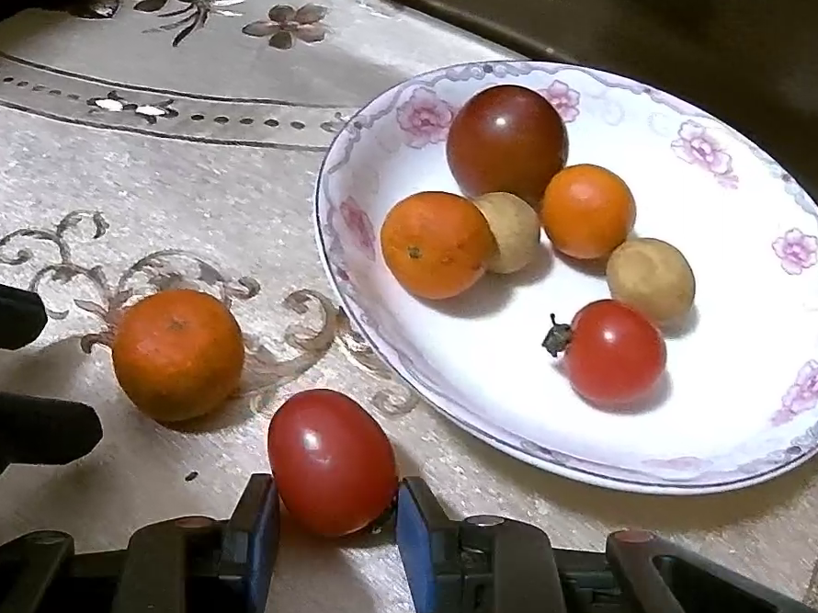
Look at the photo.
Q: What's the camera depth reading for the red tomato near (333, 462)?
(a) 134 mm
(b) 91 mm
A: a
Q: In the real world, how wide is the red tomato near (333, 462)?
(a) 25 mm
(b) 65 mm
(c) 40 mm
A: a
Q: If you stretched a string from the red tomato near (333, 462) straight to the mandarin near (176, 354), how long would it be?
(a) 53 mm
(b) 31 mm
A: a
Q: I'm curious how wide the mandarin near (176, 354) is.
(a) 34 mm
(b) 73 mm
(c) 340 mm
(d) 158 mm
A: a
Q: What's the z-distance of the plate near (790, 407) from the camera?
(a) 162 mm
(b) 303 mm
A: a
